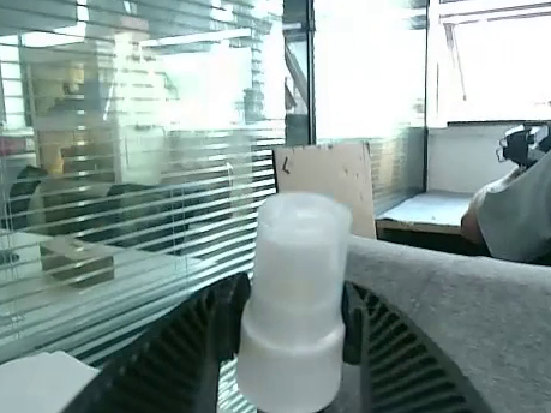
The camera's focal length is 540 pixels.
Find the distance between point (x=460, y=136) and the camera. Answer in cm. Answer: Approximately 240.2 cm
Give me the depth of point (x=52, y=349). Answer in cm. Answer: Approximately 93.7 cm
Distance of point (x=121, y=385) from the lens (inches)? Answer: Approximately 3.6 in
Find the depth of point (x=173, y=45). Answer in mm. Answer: Approximately 1138 mm
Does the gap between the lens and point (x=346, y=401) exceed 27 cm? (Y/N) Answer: Y
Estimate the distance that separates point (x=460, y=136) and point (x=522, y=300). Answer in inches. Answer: Approximately 81.9 in
